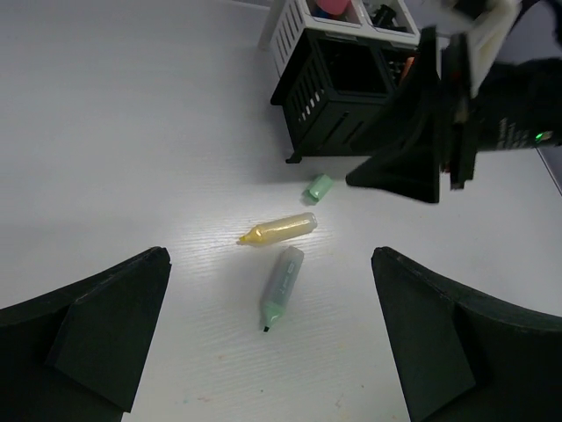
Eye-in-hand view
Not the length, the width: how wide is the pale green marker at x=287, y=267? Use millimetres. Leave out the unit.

27

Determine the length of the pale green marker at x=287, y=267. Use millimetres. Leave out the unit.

101

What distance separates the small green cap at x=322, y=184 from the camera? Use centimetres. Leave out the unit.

45.6

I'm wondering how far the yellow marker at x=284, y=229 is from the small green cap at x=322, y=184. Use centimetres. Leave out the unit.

8.7

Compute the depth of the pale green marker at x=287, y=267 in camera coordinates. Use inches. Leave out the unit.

15.7

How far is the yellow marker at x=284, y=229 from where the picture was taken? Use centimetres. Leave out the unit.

41.6

